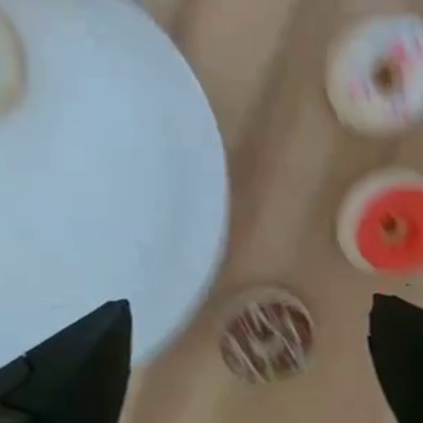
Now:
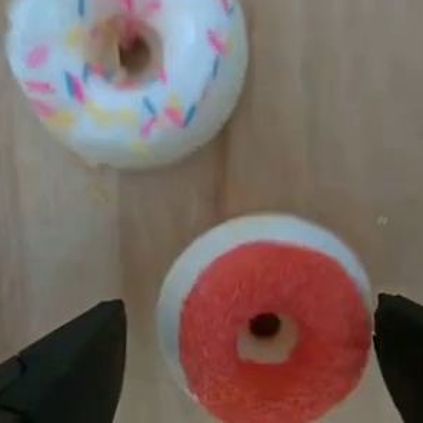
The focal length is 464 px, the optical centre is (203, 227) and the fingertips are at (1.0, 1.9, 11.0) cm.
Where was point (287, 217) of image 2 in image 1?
[419, 174]
